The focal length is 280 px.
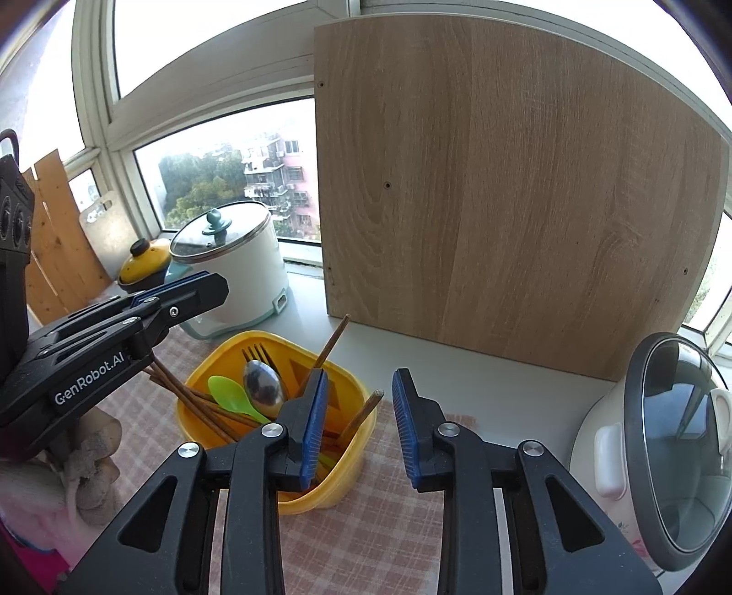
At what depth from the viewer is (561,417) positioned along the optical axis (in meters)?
0.275

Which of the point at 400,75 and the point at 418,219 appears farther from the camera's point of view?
the point at 418,219

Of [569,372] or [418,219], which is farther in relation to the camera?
[569,372]

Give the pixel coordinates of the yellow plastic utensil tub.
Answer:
[348, 476]

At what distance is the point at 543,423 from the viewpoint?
276 millimetres

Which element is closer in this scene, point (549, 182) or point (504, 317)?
point (549, 182)

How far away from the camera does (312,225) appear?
1.703 ft

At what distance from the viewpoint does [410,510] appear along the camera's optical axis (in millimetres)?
226

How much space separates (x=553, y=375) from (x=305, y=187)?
50.4 centimetres

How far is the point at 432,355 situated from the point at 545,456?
0.313 metres

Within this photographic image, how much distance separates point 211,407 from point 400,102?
331 mm

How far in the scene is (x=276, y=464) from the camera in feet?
0.228

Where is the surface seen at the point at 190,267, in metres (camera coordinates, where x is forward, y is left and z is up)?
(0.319, 0.224, 0.048)

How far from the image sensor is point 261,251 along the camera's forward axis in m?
0.373

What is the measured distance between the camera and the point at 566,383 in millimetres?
310

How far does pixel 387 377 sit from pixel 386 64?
1.201 ft

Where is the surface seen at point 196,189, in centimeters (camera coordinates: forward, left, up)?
(54.8, 39.2, 27.4)

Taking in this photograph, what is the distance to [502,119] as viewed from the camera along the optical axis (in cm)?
20.2
